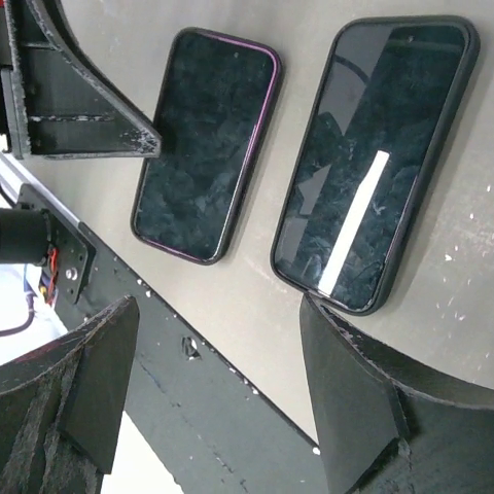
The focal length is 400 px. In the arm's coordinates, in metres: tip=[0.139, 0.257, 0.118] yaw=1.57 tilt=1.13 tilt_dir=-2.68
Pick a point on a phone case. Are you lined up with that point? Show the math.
Phone case: at (472, 43)
Spot straight below the gripper: (340, 297)
Error right in the picture ≈ 0.069 m
Error up in the picture ≈ 0.114 m
Picture right, in the arm's axes = (cos(yaw), sin(yaw)) = (cos(1.57), sin(1.57)) = (0.001, 1.000)
Picture up, in the arm's axes = (-sin(yaw), cos(yaw)) = (-1.000, 0.001)
Move = error right * picture right + error up * picture up = 0.069 * (0.001, 1.000) + 0.114 * (-1.000, 0.001) = (-0.114, 0.069) m
Goal = tip + move = (0.139, 0.257) + (-0.114, 0.069) = (0.025, 0.326) m
Length of the move = sqrt((-0.114)^2 + 0.069^2) = 0.133 m
Lined up (within 0.02 m)? 0.133 >= 0.02, so no
